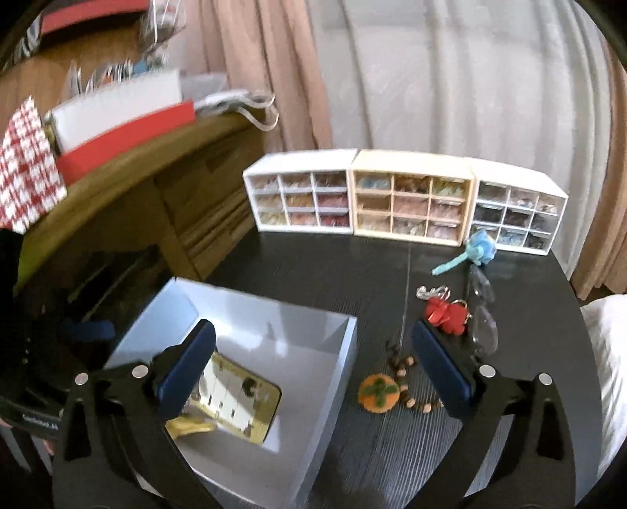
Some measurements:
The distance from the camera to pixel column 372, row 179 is 33 cm.
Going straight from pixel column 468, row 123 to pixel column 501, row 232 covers 55 cm.
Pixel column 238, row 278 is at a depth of 35 cm.
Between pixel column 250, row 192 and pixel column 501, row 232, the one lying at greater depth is pixel column 250, row 192.
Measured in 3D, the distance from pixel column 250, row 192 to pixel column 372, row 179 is 21 cm.
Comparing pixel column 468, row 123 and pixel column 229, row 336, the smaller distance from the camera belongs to pixel column 229, row 336.
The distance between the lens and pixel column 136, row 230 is 33 cm.
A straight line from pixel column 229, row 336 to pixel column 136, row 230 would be 25 cm long.
